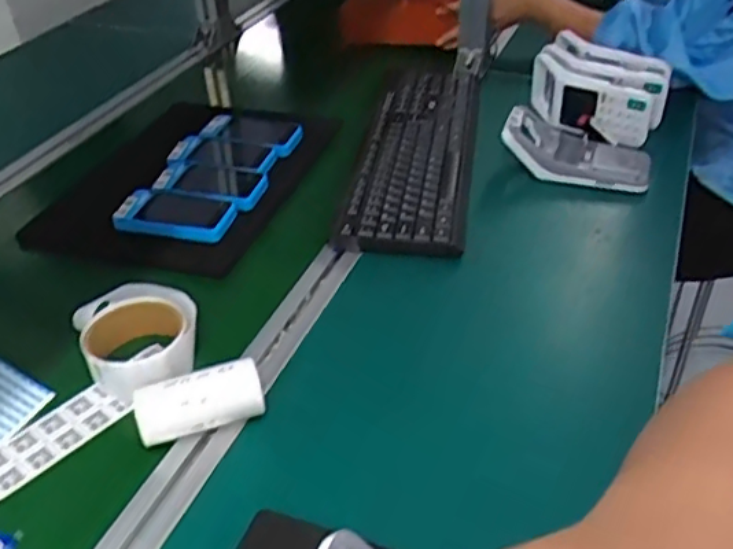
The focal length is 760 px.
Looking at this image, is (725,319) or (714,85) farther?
(725,319)

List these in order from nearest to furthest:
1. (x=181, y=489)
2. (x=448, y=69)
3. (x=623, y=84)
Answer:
(x=181, y=489) → (x=623, y=84) → (x=448, y=69)

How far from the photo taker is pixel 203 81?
1348 millimetres

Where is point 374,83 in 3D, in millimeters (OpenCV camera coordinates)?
(10, -259, 1033)

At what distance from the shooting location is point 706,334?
138.4cm

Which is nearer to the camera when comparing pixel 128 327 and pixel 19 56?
pixel 128 327

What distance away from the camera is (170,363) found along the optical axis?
624 millimetres

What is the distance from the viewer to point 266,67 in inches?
81.86

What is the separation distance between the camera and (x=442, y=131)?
985 millimetres

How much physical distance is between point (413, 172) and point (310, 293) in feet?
0.709

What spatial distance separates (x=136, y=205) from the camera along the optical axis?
32.71 inches

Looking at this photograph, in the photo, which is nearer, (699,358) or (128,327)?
(128,327)

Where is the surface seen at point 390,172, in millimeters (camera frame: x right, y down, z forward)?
(28, -119, 888)

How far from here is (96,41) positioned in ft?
4.767

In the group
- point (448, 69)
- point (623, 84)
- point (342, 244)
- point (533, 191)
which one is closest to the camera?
point (342, 244)

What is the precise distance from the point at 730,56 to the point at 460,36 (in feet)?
1.244

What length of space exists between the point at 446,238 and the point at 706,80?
50.1 cm

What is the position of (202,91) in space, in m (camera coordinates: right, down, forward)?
(-0.293, -0.327, 1.362)

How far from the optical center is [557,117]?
1.026m

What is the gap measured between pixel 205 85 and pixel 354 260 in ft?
2.370

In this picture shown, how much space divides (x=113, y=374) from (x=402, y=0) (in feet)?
2.910

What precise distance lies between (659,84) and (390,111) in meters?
0.343

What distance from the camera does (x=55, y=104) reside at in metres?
1.556
